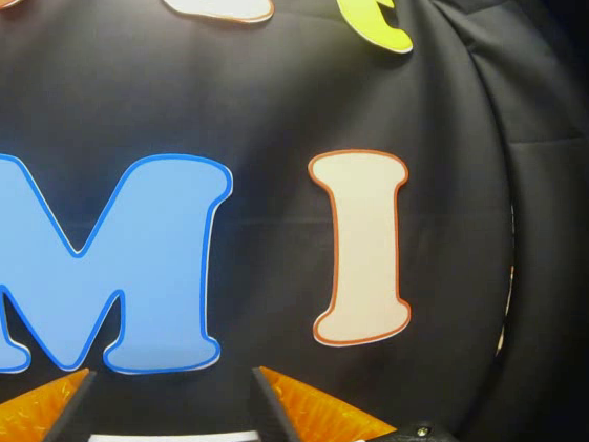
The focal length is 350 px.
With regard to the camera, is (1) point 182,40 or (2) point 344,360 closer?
(1) point 182,40

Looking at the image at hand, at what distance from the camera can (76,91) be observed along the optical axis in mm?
295

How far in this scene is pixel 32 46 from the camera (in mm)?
271

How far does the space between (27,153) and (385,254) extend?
0.47 metres

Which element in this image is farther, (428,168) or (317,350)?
(428,168)

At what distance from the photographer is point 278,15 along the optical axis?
0.43 metres

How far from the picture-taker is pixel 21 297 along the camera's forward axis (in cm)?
24.6

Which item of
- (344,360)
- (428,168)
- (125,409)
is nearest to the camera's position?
(125,409)

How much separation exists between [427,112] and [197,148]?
1.332 feet

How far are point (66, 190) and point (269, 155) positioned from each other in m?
0.23

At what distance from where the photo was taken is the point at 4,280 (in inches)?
9.39

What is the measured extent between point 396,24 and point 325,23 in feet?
0.64

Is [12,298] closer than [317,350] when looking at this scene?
Yes

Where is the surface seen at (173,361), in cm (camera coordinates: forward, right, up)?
(31.9, -12.2, -17.7)

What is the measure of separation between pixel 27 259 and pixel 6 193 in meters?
0.09

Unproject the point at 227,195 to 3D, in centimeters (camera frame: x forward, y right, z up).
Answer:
(35.7, -7.2, 3.1)

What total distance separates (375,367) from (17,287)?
0.48m

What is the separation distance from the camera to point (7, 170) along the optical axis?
24.8cm

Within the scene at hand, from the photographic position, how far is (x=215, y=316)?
34.4 centimetres

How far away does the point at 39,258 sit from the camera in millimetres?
259

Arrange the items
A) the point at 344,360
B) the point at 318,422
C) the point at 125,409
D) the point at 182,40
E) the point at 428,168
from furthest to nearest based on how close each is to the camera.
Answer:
the point at 428,168
the point at 344,360
the point at 182,40
the point at 125,409
the point at 318,422

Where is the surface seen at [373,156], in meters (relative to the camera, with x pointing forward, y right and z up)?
(0.455, 0.115, 0.099)

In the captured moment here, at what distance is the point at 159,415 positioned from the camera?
30.9 cm
